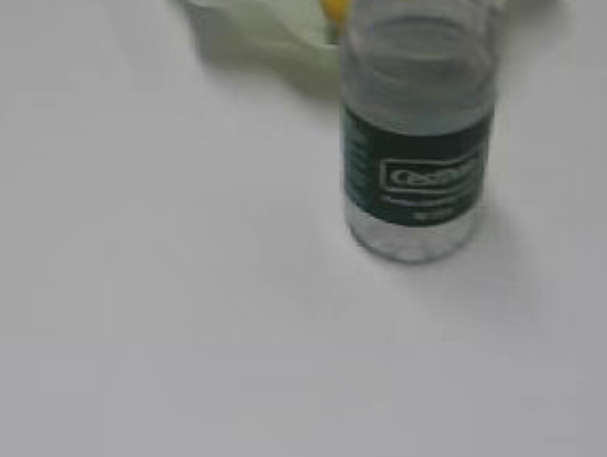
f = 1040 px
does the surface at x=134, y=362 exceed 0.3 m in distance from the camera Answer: yes
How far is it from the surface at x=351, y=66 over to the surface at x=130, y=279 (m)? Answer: 0.135
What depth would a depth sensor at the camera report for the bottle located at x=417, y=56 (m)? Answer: 0.367
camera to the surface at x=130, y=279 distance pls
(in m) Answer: 0.443
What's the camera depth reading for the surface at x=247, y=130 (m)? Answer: 0.501
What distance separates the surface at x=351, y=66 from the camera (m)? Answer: 0.385
